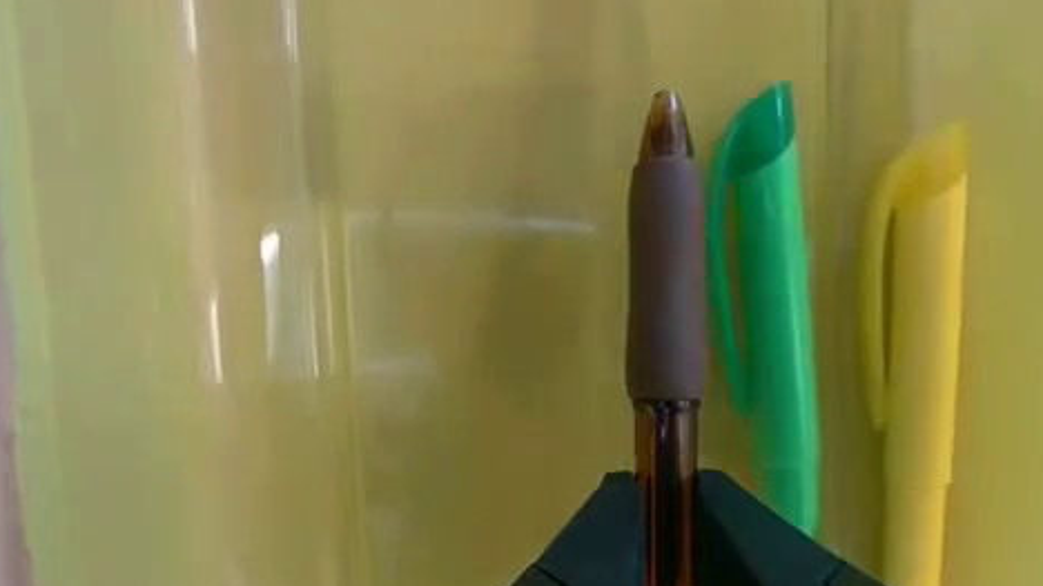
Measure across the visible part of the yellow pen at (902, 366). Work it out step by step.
Actual size ~ 1.7 cm
Edges: (862, 365), (958, 369)
Size in the image = sqrt((958 - 862)**2 + (369 - 365)**2) = 96 px
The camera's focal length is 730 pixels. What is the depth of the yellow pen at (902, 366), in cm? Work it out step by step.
Depth = focal length * actual size / size in the image = 730 * 1.7 / 96 = 12.9 cm
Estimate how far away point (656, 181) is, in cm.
10.2
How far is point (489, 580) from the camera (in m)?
0.136
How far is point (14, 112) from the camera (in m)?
0.127
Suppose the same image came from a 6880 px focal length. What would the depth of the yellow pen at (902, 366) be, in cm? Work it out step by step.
Depth = focal length * actual size / size in the image = 6880 * 1.7 / 96 = 121.8 cm
